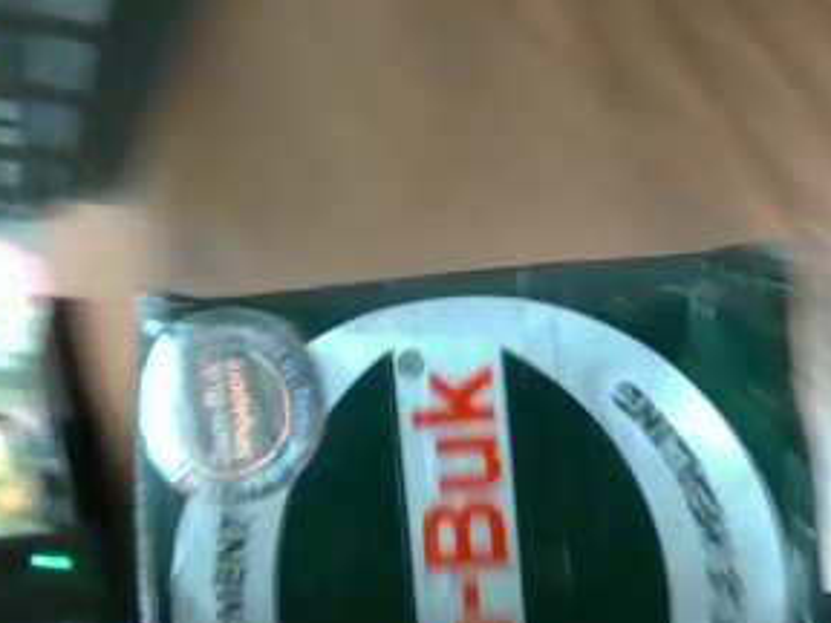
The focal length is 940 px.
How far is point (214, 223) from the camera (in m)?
0.425
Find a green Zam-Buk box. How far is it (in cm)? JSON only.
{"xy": [486, 598], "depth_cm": 7.7}
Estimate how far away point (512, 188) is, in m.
0.246
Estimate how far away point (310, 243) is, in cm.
34.5
